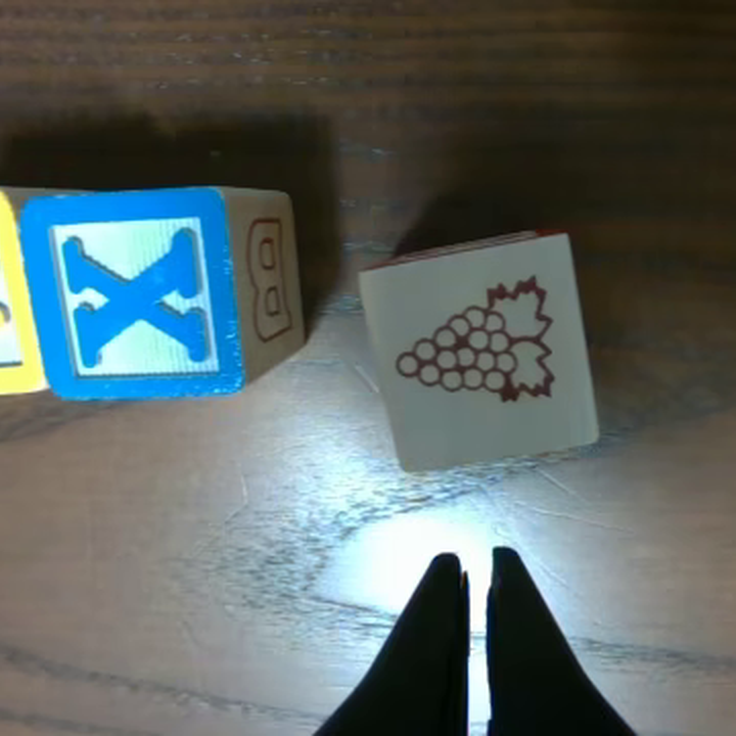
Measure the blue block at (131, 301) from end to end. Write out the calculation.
Physical size ~ 2.9 cm
Opposite edges: (124, 193), (139, 397)
Size in pixels = sqrt((139 - 124)**2 + (397 - 193)**2) = 205 px
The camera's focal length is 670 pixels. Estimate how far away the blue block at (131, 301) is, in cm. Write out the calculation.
Depth = focal length * physical size / size in pixels = 670 * 2.9 / 205 = 9.5 cm
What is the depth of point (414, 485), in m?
0.130
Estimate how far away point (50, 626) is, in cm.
14.2
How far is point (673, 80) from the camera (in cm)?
11.1
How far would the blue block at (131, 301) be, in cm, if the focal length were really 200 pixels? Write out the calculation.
Depth = focal length * physical size / size in pixels = 200 * 2.9 / 205 = 2.8 cm
